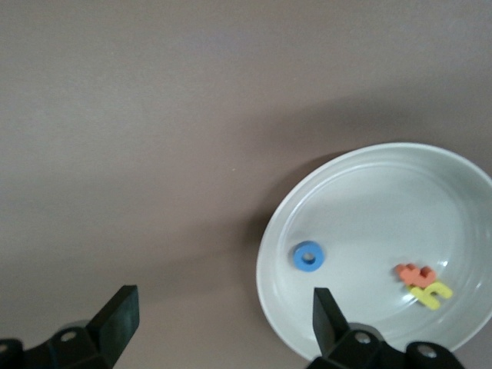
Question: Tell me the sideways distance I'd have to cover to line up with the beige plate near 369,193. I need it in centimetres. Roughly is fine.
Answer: 11 to the right

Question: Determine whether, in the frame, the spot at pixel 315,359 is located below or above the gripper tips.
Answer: Below

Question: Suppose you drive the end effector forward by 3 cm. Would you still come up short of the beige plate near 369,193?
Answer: Yes

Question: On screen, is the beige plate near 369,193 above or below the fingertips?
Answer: Above

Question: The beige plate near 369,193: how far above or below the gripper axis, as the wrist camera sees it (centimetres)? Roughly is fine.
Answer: 5 up

